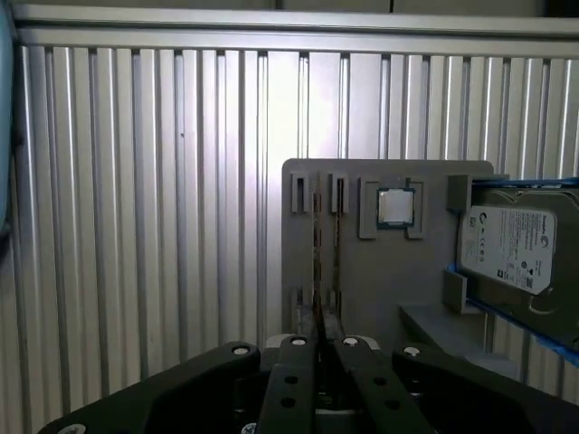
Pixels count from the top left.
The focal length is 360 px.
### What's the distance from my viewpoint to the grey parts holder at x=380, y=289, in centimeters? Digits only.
35.2

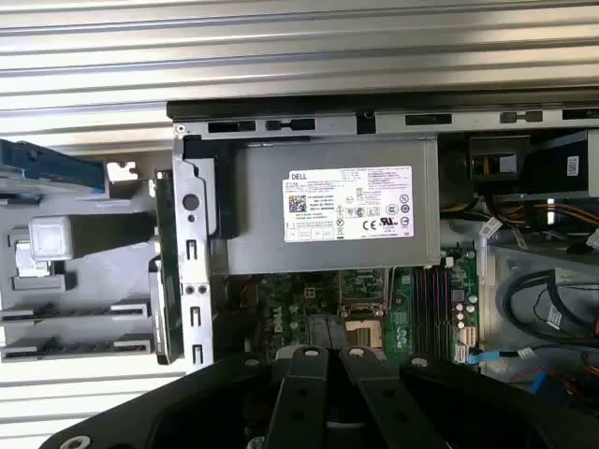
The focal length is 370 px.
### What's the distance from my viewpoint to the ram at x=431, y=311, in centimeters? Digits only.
36.6

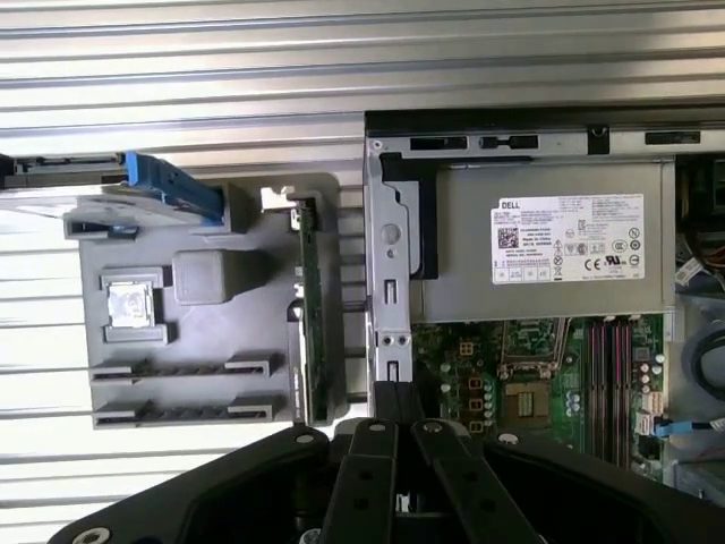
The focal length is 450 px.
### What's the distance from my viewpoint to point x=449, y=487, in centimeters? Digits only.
8.8

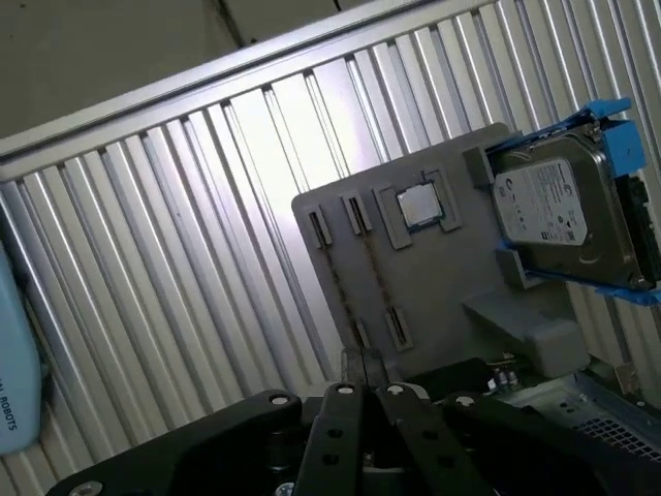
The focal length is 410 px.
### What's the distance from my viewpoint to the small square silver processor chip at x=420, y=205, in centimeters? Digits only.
35.2

